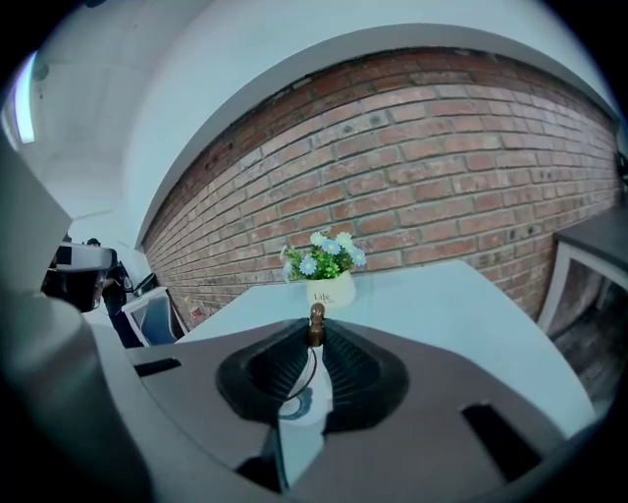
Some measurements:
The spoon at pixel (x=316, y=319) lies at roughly eleven centimetres from the camera.
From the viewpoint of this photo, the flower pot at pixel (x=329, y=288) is thirty-two centimetres away.
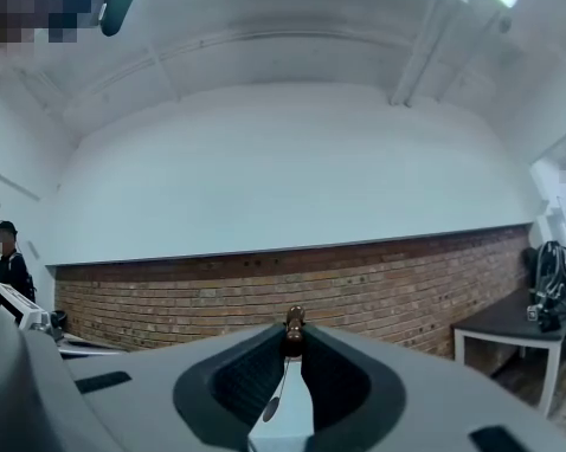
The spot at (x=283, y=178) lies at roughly one hundred fourteen centimetres from the camera.
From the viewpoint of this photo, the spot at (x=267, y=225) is one hundred four centimetres away.
